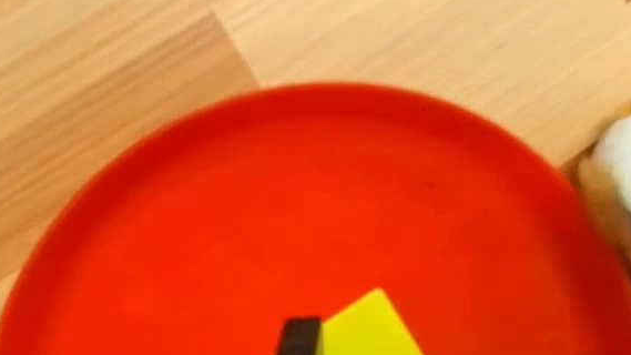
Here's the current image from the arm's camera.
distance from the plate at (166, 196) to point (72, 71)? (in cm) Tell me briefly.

~4.2cm

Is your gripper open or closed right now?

I can't tell whether my gripper is open or closed, because too little of it shows clearly in this view.

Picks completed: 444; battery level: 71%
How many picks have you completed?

I have completed 444 picks.

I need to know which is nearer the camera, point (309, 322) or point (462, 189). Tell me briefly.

I'd say point (309, 322).

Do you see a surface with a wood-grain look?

Yes, there is one.

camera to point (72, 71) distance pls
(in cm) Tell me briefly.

Roughly 23.3cm from the viewpoint.

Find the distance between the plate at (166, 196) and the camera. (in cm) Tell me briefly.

Its depth is about 23.2cm.

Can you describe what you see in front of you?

A large, round red object that looks like a plate fills most of the view, resting on a light wood-grain surface. At the bottom edge there is a bright yellow, angular shape next to a small black one. A blurry white and tan object is partly visible at the right edge.

